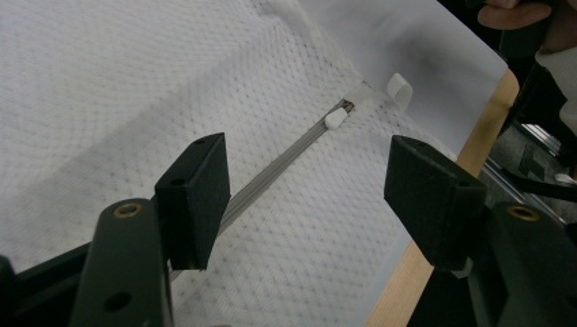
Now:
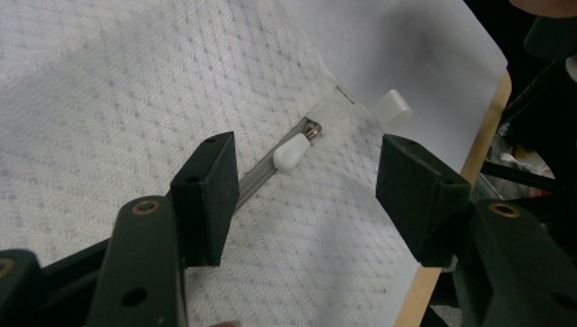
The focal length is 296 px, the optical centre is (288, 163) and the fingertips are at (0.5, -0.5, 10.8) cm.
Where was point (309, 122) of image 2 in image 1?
[346, 102]
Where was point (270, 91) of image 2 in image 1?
[320, 84]
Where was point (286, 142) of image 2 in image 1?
[332, 112]
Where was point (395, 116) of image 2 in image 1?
[398, 90]
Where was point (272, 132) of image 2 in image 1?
[323, 107]
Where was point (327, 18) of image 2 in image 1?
[355, 39]
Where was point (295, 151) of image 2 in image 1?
[339, 118]
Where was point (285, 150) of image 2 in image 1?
[331, 117]
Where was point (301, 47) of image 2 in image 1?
[338, 58]
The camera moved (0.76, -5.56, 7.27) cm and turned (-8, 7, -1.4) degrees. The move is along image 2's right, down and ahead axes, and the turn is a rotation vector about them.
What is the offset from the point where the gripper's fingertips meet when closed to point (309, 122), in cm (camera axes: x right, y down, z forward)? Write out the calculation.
In image 1: (346, 102)
Lens distortion: small
Corrected for the turn = (346, 102) rotated by (8, -7, 1.4) degrees = (313, 60)
Parallax in y = 60 - 122 = -62 px
Pixels from centre = 60 - 163 = -103 px
Depth = (focal length * move down - pixels from centre * move ahead) / parallax = (296 * (-5.56) - (-103) * 7.27) / (-62) = (-1645.76 - (-748.81)) / (-62) = -896.95 / (-62) = 14.5 cm
Right of the camera = (x - centre x) * depth / focal length = (309 - 288) * 14.5 / 296 = 1.0 cm
Down from the camera = (y - centre y) * depth / focal length = (122 - 163) * 14.5 / 296 = -2.0 cm
From the fingertips = (right, down, depth) - fingertips = (1.0, -2.0, 14.5) - (0.5, -0.5, 10.8) = (0.5, -1.5, 3.7) cm
Would the fingertips close on that exact spot? no
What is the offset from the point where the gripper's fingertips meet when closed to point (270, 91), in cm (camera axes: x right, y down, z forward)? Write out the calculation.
In image 1: (320, 84)
Lens distortion: small
Corrected for the turn = (320, 84) rotated by (8, -7, 1.4) degrees = (287, 39)
Parallax in y = 39 - 91 = -52 px
Pixels from centre = 39 - 163 = -124 px
Depth = (focal length * move down - pixels from centre * move ahead) / parallax = (296 * (-5.56) - (-124) * 7.27) / (-52) = (-1645.76 - (-901.48)) / (-52) = -744.28 / (-52) = 14.3 cm
Right of the camera = (x - centre x) * depth / focal length = (270 - 288) * 14.3 / 296 = -0.9 cm
Down from the camera = (y - centre y) * depth / focal length = (91 - 163) * 14.3 / 296 = -3.5 cm
From the fingertips = (right, down, depth) - fingertips = (-0.9, -3.5, 14.3) - (0.5, -0.5, 10.8) = (-1.4, -3.0, 3.5) cm
Would the fingertips close on that exact spot? no
